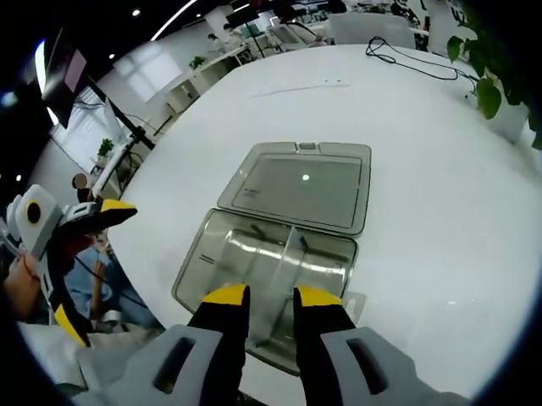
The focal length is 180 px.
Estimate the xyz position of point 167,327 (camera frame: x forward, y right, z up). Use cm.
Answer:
(18.8, -15.5, -17.9)

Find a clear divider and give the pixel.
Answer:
[273, 308]

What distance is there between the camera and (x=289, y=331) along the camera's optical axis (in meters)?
0.14

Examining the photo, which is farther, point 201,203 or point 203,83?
point 203,83

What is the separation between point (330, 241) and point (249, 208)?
3.86 inches

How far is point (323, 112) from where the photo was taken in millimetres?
290

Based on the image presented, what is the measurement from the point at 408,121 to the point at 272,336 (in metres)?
0.36

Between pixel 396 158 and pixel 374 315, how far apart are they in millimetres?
191

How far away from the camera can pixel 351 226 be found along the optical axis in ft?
0.47

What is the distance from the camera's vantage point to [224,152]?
0.34 meters

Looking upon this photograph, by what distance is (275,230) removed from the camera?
0.18m

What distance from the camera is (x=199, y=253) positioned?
18.8 cm

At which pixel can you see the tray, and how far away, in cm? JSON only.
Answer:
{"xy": [192, 269], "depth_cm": 18.1}

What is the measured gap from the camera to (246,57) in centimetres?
286.1

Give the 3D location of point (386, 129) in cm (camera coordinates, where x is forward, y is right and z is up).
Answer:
(21.7, 17.8, 12.0)

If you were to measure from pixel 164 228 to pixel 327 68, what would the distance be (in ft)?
2.02

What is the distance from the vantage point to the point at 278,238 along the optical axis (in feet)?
0.62

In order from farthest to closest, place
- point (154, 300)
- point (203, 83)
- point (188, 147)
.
point (203, 83), point (188, 147), point (154, 300)

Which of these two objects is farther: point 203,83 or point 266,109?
point 203,83

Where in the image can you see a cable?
(407, 57)
